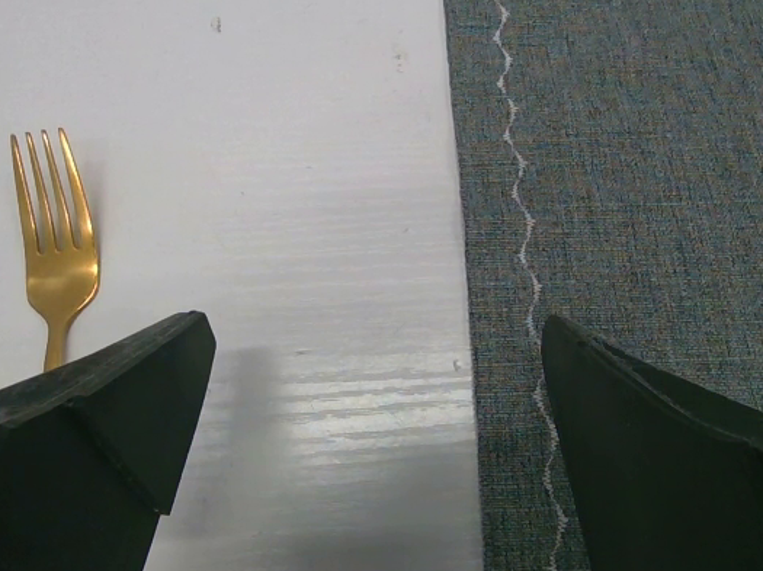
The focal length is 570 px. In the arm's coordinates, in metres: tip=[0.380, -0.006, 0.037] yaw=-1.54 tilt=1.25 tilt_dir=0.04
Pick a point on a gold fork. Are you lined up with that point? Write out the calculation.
Gold fork: at (63, 263)
Where the gripper would land, going straight down: (380, 348)
Gap right in the image ≈ -0.105 m
Gap up in the image ≈ 0.026 m
Image right, in the arm's axes = (cos(yaw), sin(yaw)) = (cos(-1.54), sin(-1.54)) = (0.031, -1.000)
Image up, in the arm's axes = (-sin(yaw), cos(yaw)) = (1.000, 0.031)
Move = gap right * image right + gap up * image up = -0.105 * (0.031, -1.000) + 0.026 * (1.000, 0.031) = (0.023, 0.106) m
Target = tip + move = (0.380, -0.006) + (0.023, 0.106) = (0.403, 0.100) m
Distance to move = sqrt(0.023^2 + 0.106^2) = 0.108 m
Lined up (within 0.02 m)? 0.108 >= 0.02, so no
